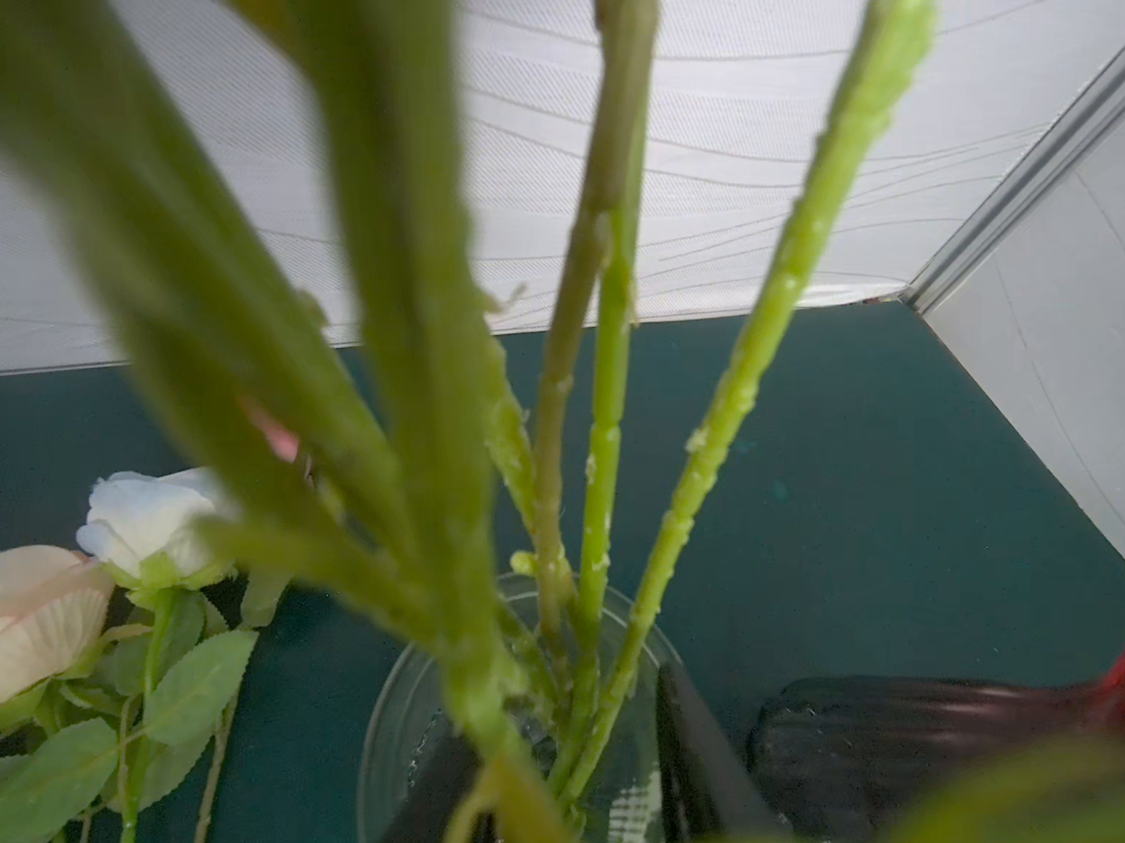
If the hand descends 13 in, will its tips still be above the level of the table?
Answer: no
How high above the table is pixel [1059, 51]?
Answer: around 8.9 in
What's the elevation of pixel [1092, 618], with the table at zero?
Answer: around 0.0 in
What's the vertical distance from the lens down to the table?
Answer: around 11.9 in
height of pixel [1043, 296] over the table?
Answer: around 3.0 in
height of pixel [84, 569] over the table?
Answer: around 1.3 in
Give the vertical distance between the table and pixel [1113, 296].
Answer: around 4.4 in
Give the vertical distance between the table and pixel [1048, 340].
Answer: around 2.2 in
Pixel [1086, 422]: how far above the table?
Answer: around 1.3 in
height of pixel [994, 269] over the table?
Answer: around 2.5 in
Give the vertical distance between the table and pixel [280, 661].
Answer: around 0.0 in
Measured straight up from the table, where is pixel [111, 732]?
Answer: around 0.7 in
